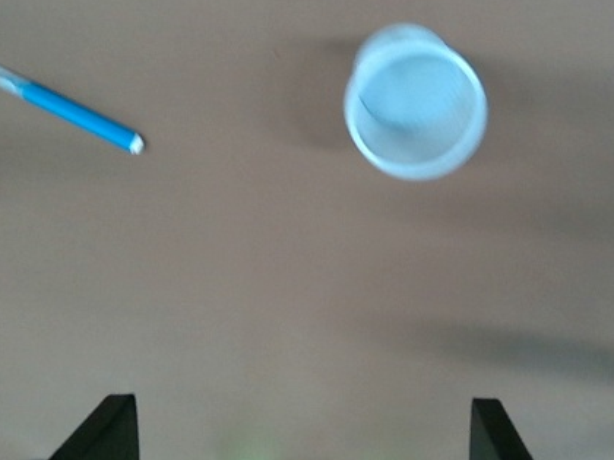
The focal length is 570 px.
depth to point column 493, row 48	431 mm.
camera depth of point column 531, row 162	474 mm.
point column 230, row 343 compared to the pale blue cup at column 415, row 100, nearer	The pale blue cup at column 415, row 100.
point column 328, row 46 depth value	441 mm.
